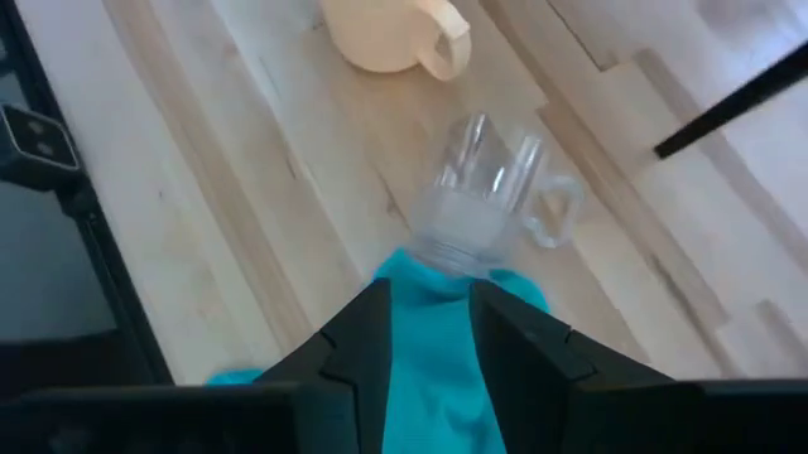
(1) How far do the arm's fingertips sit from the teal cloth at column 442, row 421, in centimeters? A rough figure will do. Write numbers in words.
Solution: fifteen centimetres
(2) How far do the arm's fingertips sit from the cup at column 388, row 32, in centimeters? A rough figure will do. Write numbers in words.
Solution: nineteen centimetres
